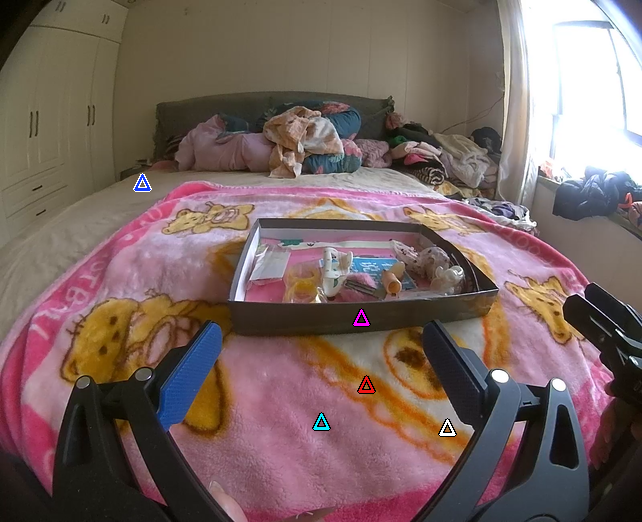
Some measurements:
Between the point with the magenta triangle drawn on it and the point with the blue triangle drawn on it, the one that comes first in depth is the point with the magenta triangle drawn on it.
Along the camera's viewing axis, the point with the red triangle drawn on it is 17.8 cm out.
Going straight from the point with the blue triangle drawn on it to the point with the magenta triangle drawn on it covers 141.4 cm.
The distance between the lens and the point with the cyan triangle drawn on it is 14.9 cm.
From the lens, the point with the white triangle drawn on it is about 13.8 cm away.
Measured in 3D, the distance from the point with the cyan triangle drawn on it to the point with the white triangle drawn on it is 9.9 cm.
